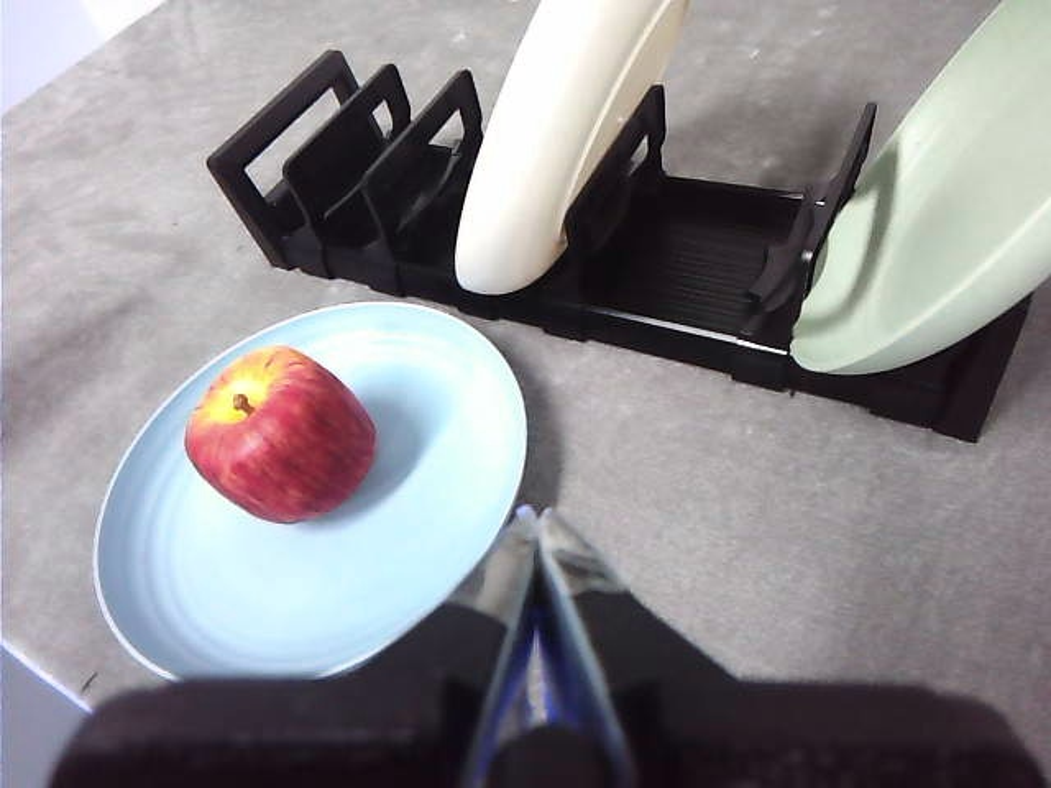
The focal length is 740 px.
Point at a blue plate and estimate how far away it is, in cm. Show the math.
Pixel: (209, 590)
Edges: (122, 641), (497, 349)
Size in pixels = √((497 - 122)² + (641 - 349)²) = 475 px
True size ≈ 19.7 cm
Depth = focal length × true size / size in pixels = 740 × 19.7 / 475 = 30.7 cm
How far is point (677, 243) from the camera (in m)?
0.398
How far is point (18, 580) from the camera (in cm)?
35.4
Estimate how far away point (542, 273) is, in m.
0.340
